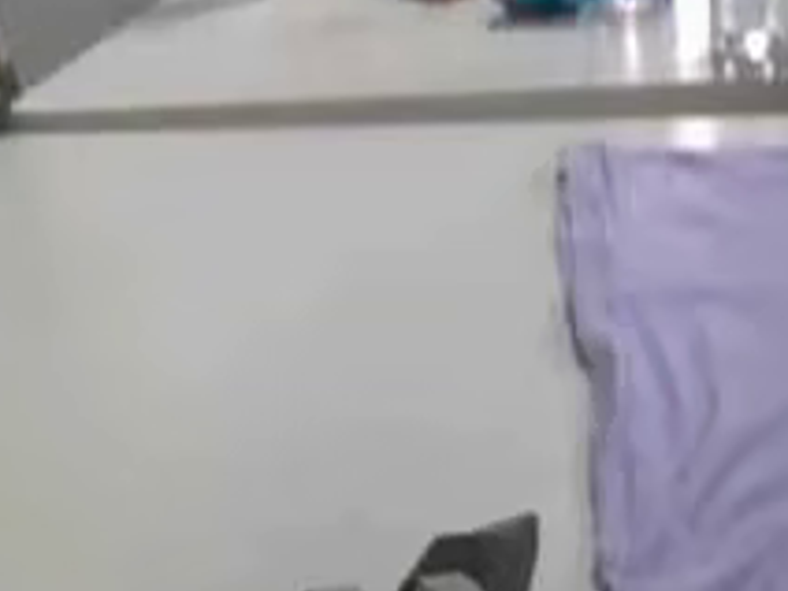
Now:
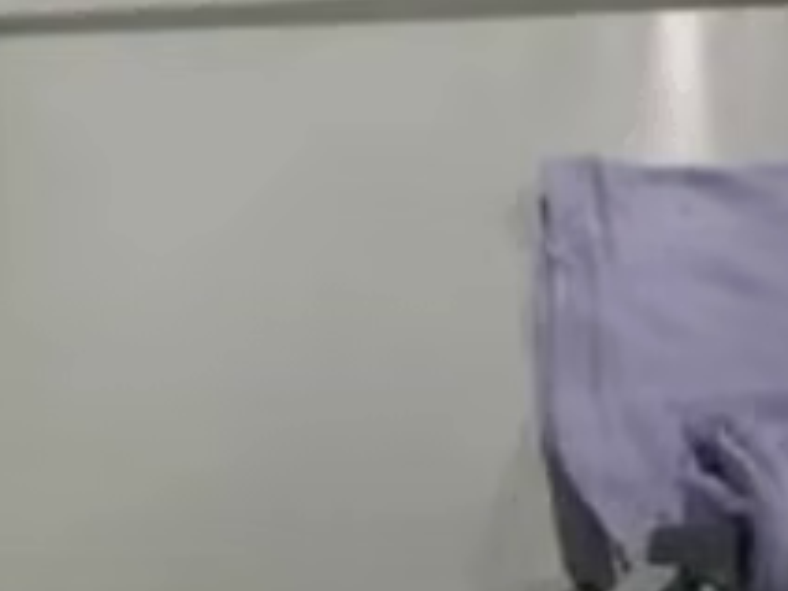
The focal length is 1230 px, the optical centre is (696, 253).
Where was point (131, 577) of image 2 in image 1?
out of view
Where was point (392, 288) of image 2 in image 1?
[403, 396]
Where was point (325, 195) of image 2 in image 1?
[343, 300]
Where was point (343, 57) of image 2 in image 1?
[367, 160]
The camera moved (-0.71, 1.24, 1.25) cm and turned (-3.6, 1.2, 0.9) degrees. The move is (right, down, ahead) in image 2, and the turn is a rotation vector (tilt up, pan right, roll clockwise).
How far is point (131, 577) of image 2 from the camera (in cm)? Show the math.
Match in image 1: out of view, so can't triangulate
Depth ≈ 29.3 cm
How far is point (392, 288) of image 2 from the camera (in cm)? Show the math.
Match in image 1: (403, 396)
Lens distortion: small
Corrected for the turn = (403, 396) rotated by (3.6, -1.2, -0.9) degrees = (379, 323)
Shift in y = 323 − 288 = 35 px
Pixels from centre = 323 − 253 = 70 px
Depth = (focal length × move down − pixels from centre × move ahead) / shift = (1230 × 1.24 − 70 × 1.25) / 35 = (1525.2 − 87.5) / 35 = 1437.7 / 35 = 41.1 cm
